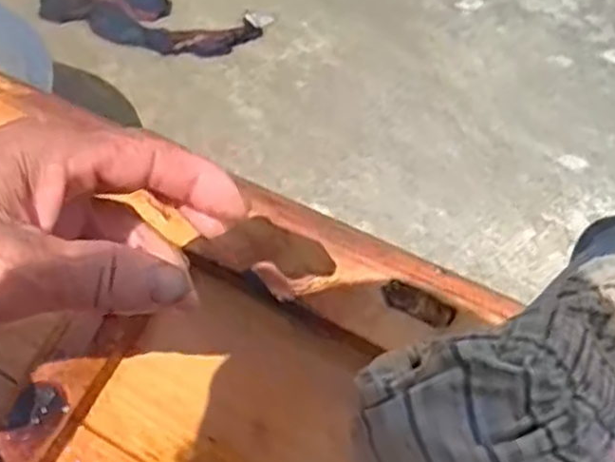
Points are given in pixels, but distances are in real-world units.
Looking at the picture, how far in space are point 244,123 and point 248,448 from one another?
554mm

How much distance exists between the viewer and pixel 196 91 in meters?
0.92

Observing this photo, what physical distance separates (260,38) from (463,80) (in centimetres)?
26.5

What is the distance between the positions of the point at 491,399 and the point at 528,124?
2.633 feet

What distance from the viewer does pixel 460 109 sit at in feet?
3.09

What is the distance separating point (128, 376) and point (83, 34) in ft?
2.25

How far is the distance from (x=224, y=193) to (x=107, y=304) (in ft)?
0.19

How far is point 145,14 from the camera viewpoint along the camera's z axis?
104.0 centimetres

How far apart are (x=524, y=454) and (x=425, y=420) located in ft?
0.08

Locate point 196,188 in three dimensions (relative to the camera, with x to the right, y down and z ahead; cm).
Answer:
(-3.8, -1.4, 25.9)

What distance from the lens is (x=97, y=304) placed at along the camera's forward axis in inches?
8.95

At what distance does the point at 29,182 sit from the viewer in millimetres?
228

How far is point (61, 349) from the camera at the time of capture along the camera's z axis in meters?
0.42

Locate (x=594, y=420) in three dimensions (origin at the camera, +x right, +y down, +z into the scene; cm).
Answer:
(6.9, 4.7, 18.7)

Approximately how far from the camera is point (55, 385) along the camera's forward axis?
1.291ft

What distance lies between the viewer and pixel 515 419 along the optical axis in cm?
18.1

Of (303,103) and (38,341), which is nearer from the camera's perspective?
(38,341)

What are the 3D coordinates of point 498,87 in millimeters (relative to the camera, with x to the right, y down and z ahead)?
(229, -168, 989)

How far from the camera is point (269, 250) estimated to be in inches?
16.06
